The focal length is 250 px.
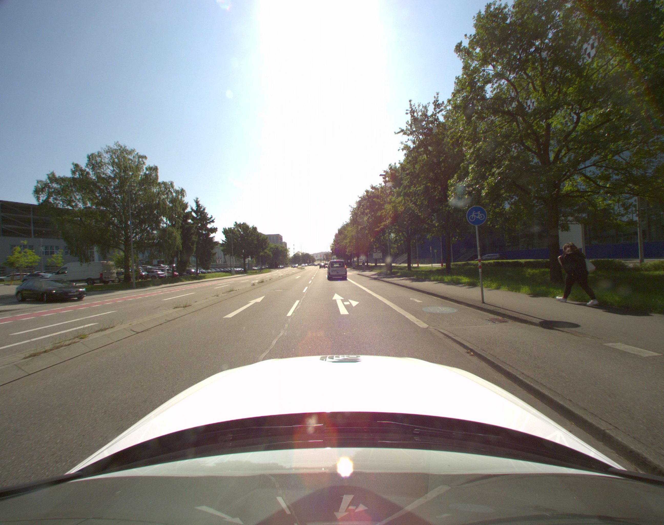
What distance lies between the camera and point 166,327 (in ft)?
20.5

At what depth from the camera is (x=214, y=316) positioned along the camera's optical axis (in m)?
7.45

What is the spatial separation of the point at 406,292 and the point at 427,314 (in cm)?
479

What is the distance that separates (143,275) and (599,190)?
45.1 m

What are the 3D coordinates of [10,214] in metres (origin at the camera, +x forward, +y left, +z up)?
(68.85, 90.38, 12.65)

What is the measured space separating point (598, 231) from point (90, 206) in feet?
146

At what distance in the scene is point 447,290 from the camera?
34.7 ft

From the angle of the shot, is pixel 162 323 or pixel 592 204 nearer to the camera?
pixel 162 323

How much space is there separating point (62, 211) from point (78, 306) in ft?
63.1

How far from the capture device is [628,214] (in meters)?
11.7

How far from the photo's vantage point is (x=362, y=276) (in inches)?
1010

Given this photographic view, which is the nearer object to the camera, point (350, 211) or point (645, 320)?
point (645, 320)

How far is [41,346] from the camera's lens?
5061 millimetres

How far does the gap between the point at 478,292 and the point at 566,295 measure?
296cm

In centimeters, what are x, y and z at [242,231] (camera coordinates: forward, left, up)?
(6527, 2459, 764)

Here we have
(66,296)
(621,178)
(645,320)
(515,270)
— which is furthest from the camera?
(515,270)

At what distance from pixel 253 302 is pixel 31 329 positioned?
6.12 meters

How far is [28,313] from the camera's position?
11.2 m

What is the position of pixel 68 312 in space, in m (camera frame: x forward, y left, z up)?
(10.59, 11.45, -2.15)

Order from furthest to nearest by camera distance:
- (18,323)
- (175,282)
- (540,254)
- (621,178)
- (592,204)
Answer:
(540,254) > (175,282) > (592,204) > (621,178) > (18,323)

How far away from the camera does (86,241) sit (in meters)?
23.8

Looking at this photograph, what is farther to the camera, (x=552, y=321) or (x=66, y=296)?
(x=66, y=296)

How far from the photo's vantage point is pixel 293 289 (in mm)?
14996
